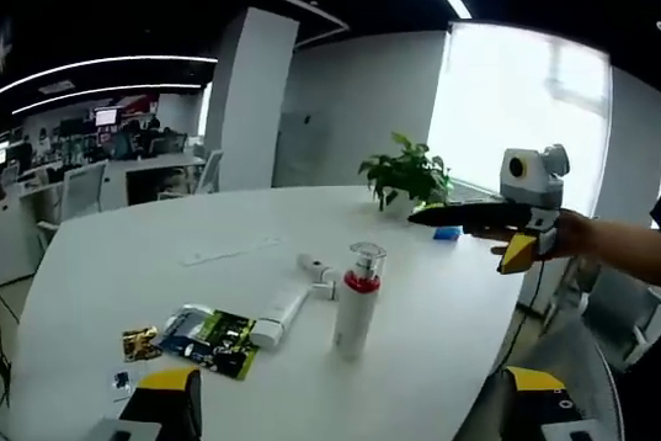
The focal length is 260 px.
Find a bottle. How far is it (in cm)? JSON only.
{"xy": [360, 288], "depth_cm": 30.6}
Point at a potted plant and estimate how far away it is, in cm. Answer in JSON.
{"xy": [409, 180], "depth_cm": 100.1}
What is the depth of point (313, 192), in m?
1.310
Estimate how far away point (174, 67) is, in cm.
337.2
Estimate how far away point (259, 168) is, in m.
2.977
